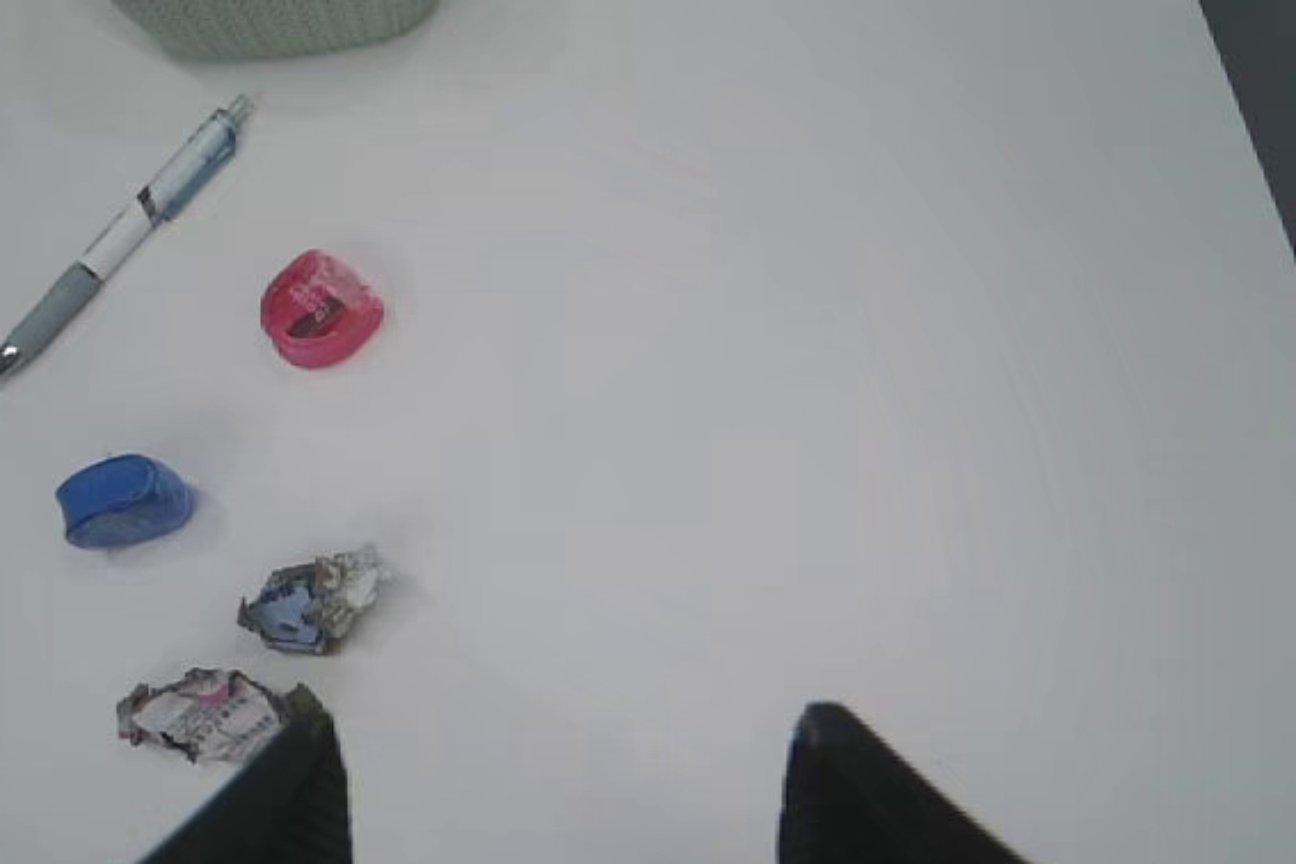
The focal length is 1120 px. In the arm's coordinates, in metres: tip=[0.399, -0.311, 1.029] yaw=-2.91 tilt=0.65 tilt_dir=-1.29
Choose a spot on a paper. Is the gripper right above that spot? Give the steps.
Paper: pixel (200, 714)
Spot straight below the gripper: (576, 751)
Error right in the image: about -0.119 m
Error up in the image: about 0.014 m
Image right, in the arm's axes = (cos(yaw), sin(yaw)) = (cos(-2.91), sin(-2.91)) = (-0.973, -0.230)
Image up, in the arm's axes = (-sin(yaw), cos(yaw)) = (0.230, -0.973)
Move = error right * image right + error up * image up = -0.119 * (-0.973, -0.230) + 0.014 * (0.230, -0.973) = (0.119, 0.014) m
Goal = tip + move = (0.399, -0.311) + (0.119, 0.014) = (0.518, -0.297) m
Distance to move = sqrt(0.119^2 + 0.014^2) = 0.120 m
Lined up (within 0.02 m)? 0.120 >= 0.02, so no
